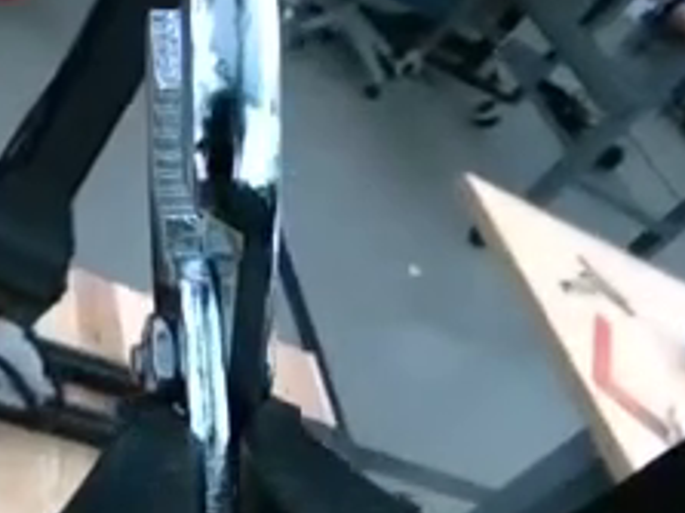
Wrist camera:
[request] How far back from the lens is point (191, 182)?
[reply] 10.7 centimeters
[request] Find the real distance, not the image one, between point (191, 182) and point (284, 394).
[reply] 79.1 centimeters
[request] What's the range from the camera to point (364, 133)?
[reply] 372.1 centimeters
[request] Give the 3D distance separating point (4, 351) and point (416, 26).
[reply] 376.8 centimeters
